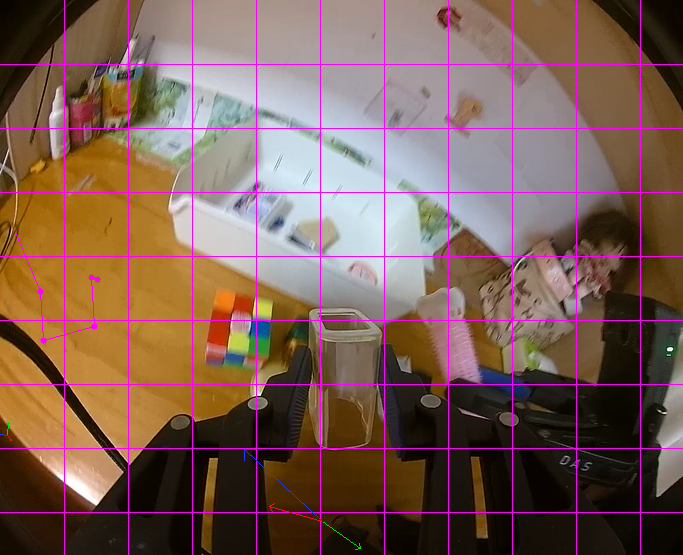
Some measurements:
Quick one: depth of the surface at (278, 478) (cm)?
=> Roughly 19.9 cm.
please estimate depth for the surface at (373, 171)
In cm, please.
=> Roughly 41.8 cm.
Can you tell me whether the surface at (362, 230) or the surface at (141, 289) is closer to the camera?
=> The surface at (141, 289).
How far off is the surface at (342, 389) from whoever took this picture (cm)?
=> Roughly 10.5 cm.
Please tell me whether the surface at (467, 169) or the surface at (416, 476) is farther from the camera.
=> The surface at (467, 169).
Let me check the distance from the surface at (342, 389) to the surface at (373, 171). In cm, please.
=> Roughly 39.8 cm.
